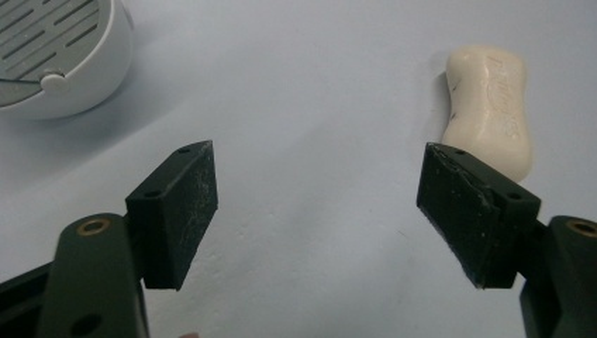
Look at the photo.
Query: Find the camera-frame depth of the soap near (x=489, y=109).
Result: I'd say 6.8 inches.
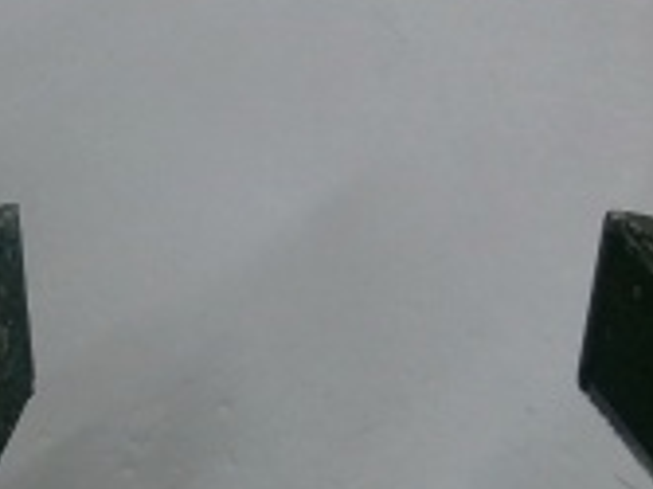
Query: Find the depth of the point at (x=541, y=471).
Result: I'd say 6.1 inches.
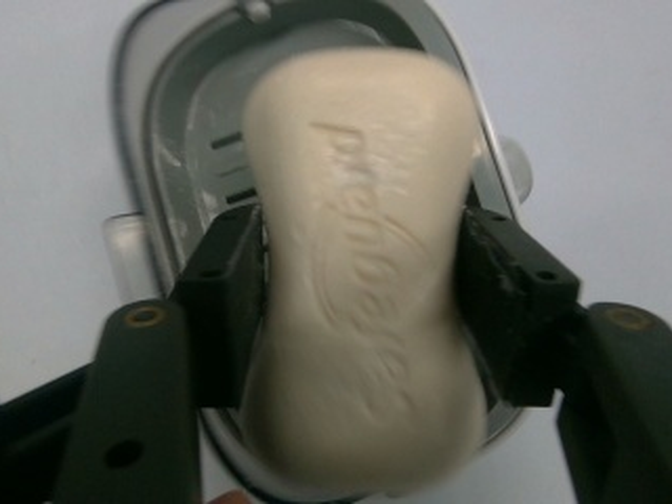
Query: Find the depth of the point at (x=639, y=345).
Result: I'd say 2.5 inches.
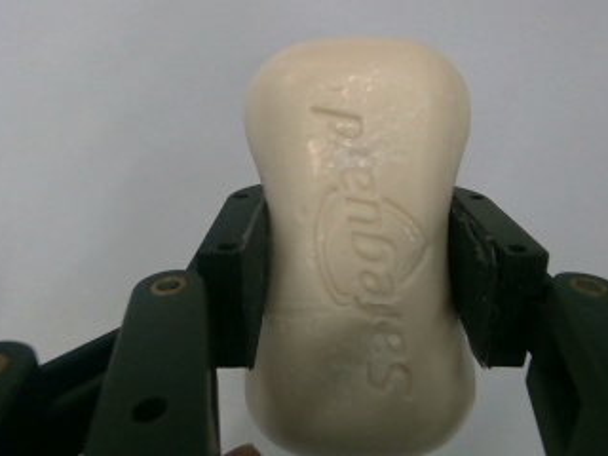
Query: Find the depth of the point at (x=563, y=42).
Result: I'd say 7.0 inches.
